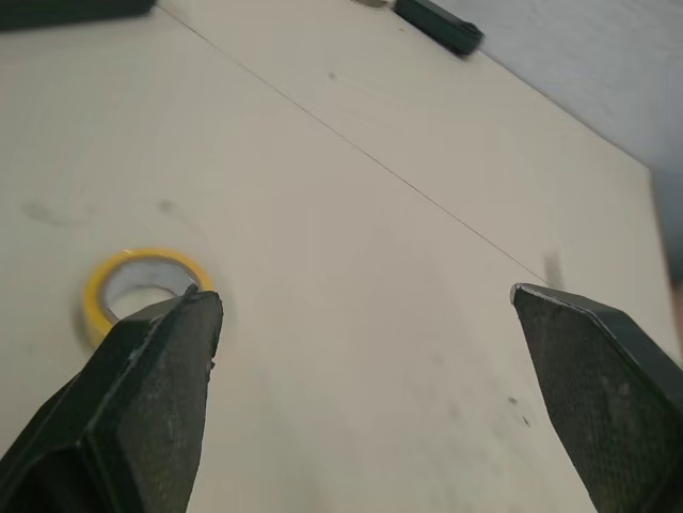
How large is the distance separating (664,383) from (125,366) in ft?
0.254

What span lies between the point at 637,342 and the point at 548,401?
27 millimetres

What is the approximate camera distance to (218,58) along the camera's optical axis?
1.051 ft

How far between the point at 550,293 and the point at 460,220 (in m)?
0.239

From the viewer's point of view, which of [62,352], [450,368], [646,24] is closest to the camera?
[62,352]

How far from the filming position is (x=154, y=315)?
0.075 meters

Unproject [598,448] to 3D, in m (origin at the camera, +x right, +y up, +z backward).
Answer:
(0.043, -0.033, -0.068)

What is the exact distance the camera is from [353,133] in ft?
1.097

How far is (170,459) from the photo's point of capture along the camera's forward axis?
0.066 metres

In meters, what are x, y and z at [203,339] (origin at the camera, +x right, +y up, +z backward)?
(-0.029, -0.018, -0.089)

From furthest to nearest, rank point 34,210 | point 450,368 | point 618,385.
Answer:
point 450,368
point 34,210
point 618,385

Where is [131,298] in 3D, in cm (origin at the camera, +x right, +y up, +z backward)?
(-8.4, -1.8, -16.7)

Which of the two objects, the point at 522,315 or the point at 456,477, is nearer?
the point at 522,315

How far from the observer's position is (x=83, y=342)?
159 millimetres

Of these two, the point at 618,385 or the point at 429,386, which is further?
the point at 429,386

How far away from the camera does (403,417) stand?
19.5 centimetres

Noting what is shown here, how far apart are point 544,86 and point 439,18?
19.4 cm

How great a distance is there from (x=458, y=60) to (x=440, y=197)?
32.2cm

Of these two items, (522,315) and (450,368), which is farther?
(450,368)

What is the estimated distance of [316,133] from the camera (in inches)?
12.34

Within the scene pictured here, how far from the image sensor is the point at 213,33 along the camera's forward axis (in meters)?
0.339

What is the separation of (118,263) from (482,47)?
24.59 inches

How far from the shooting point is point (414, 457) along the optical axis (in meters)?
0.184
